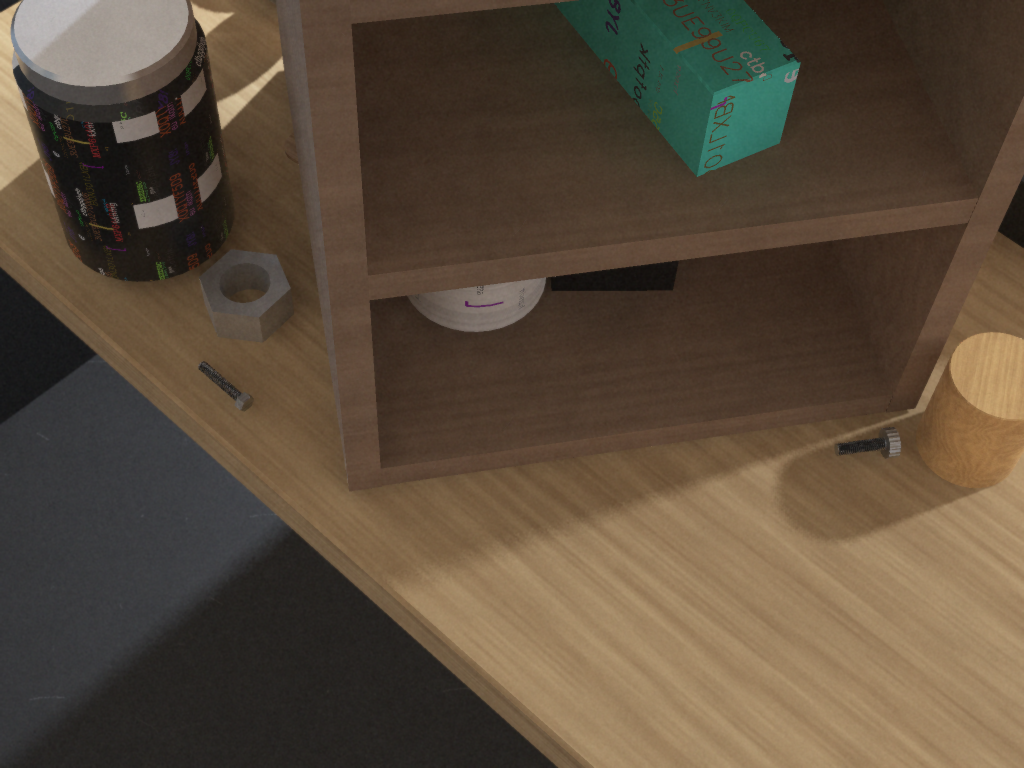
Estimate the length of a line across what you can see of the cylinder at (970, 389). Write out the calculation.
Physical size ≈ 7.1 cm
Opposite edges: (970, 337), (970, 487)
Size in pixels = 487 - 337 = 150 px
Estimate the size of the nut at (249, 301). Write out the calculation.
Physical size ≈ 4.8 cm
Opposite edges: (230, 250), (264, 340)
Size in pixels = √((264 - 230)² + (340 - 250)²) = 96 px
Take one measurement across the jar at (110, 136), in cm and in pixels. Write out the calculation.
Physical size ≈ 8.2 cm
Opposite edges: (37, 149), (218, 118)
Size in pixels = √((218 - 37)² + (149 - 118)²) = 184 px
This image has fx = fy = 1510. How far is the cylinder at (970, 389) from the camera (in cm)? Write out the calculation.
Distance = focal length · physical size / size in pixels = 1510 · 7.1 / 150 = 71.5 cm
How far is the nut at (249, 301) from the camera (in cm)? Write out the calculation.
Distance = focal length · physical size / size in pixels = 1510 · 4.8 / 96 = 75.5 cm
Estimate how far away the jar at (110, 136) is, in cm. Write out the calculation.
Distance = focal length · physical size / size in pixels = 1510 · 8.2 / 184 = 67.3 cm
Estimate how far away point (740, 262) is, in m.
0.74
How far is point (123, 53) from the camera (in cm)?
64.4
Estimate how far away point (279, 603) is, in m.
1.41
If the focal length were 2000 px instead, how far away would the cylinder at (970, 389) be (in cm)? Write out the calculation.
Distance = focal length · physical size / size in pixels = 2000 · 7.1 / 150 = 94.7 cm
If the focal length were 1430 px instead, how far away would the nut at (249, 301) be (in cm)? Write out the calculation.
Distance = focal length · physical size / size in pixels = 1430 · 4.8 / 96 = 71.5 cm
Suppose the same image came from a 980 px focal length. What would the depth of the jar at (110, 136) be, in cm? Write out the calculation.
Distance = focal length · physical size / size in pixels = 980 · 8.2 / 184 = 43.7 cm
